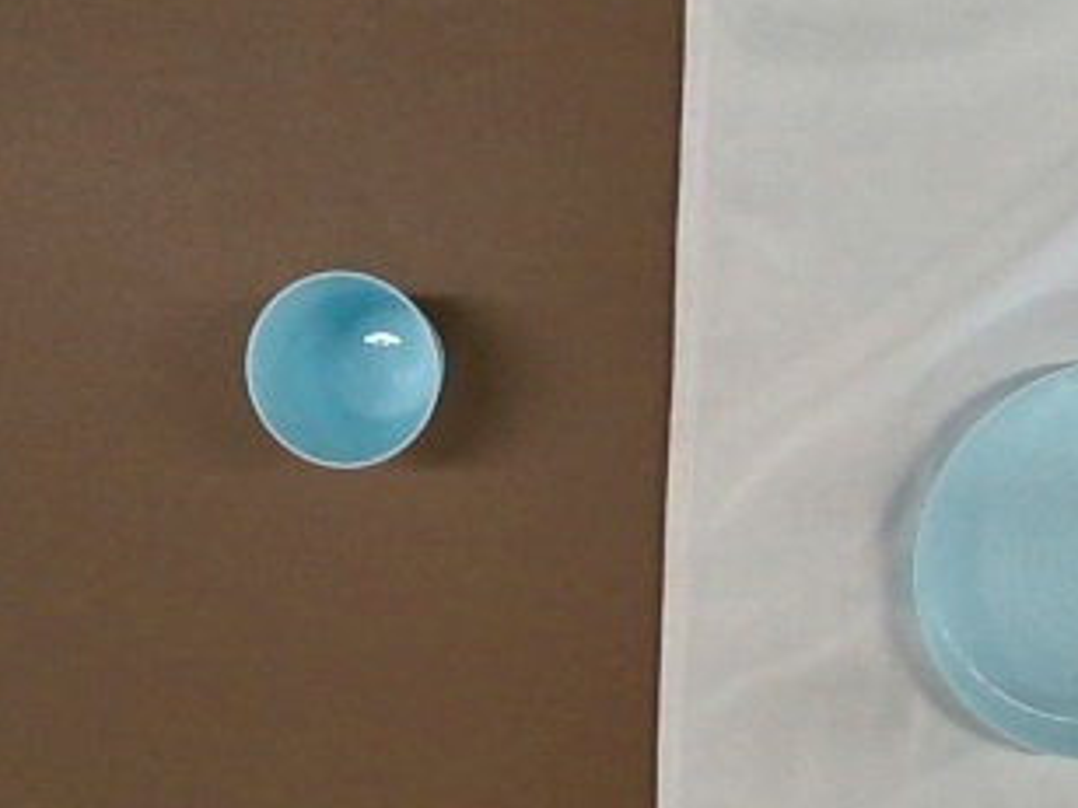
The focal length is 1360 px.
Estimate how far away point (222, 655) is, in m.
0.635
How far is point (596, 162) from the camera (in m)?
0.594
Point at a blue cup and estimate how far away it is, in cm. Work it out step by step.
Position in the image: (344, 358)
Edge pixels: (274, 299), (415, 440)
Apparent size = √((415 - 274)² + (440 - 299)²) = 199 px
Real size ≈ 8.5 cm
Depth = focal length × real size / apparent size = 1360 × 8.5 / 199 = 58.1 cm
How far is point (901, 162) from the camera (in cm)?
59.4
